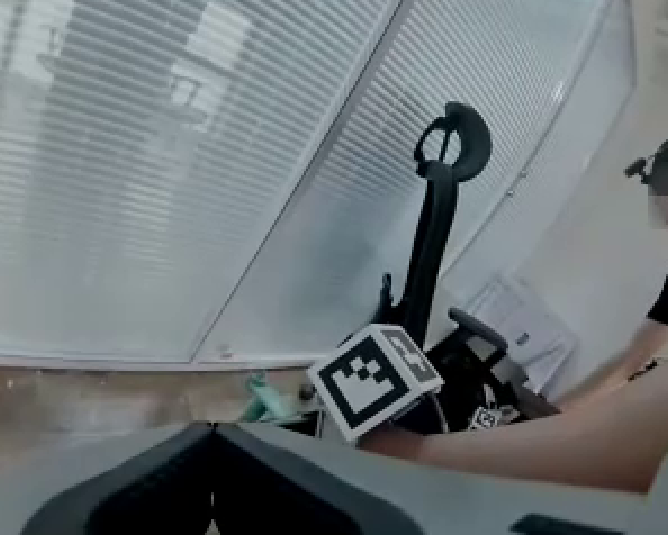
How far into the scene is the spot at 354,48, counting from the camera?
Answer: ~725 mm
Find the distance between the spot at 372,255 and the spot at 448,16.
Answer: ~784 mm
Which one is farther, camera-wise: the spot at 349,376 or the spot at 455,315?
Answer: the spot at 455,315
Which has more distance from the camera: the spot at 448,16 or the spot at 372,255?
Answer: the spot at 372,255
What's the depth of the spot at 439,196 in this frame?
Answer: ~681 mm
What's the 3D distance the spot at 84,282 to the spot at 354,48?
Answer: ~853 mm
